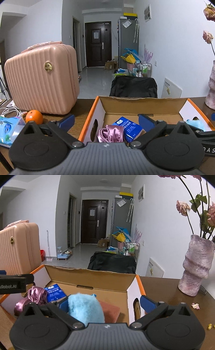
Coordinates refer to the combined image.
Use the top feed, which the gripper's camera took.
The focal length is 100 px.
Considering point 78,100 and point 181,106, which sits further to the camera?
point 78,100

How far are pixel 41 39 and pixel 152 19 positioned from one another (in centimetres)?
272.9

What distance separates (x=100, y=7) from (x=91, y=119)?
453.0cm

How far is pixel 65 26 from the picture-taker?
86.66 inches

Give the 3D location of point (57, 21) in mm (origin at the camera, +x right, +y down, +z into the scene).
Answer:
(-1274, -1742, 1897)

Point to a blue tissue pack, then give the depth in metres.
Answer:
(129, 127), 0.246 metres

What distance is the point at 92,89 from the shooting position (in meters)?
2.467

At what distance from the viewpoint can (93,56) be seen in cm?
447.0

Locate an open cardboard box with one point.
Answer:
[142,106]

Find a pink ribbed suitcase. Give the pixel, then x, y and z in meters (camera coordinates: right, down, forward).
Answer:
(41,81), at (-0.199, -0.028, 0.260)

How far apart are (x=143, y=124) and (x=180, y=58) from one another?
1152 millimetres

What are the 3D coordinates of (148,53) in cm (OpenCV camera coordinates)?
(86.3, -75.4, 186.8)

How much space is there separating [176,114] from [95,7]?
448.8 centimetres

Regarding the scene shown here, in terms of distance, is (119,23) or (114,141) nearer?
(114,141)

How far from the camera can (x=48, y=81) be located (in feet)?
0.860

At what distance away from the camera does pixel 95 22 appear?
3.746 m

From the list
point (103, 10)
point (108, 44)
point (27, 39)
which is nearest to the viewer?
point (27, 39)

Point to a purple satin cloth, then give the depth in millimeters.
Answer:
(111, 135), 200 millimeters

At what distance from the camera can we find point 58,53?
23.6 centimetres

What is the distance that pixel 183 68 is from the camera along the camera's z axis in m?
0.836

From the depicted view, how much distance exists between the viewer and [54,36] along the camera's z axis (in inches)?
81.09
